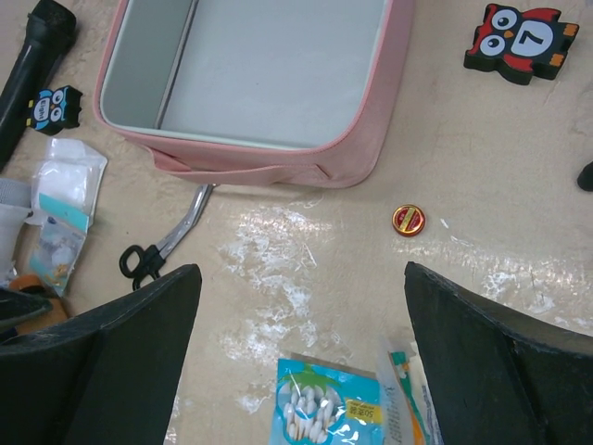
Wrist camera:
Any idea how wide the small red disc is? roughly 25 mm
Find the distance between the red owl block and the camera. roughly 277 mm
If I'm looking through this camera, how far away is the small red disc? roughly 294 mm
